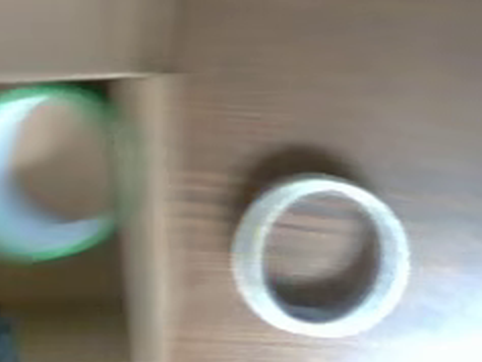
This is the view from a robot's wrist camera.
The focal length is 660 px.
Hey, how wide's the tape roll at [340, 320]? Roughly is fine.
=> I'd estimate 4 inches.
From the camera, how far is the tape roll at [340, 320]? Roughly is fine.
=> The tape roll at [340, 320] sits about 16 inches away.
